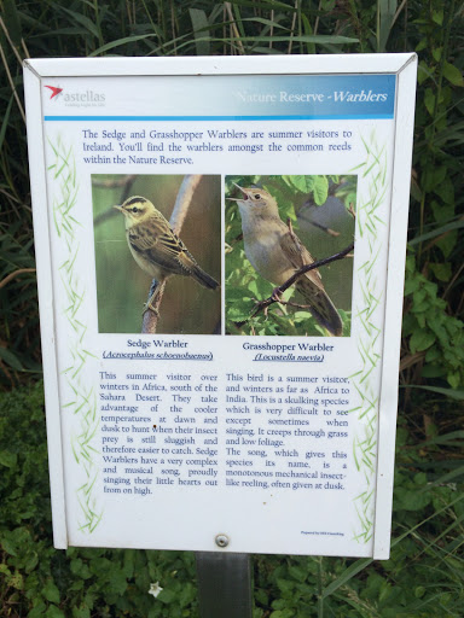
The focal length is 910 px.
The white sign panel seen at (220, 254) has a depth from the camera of 57 centimeters.
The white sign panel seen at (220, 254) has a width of 23 centimeters.
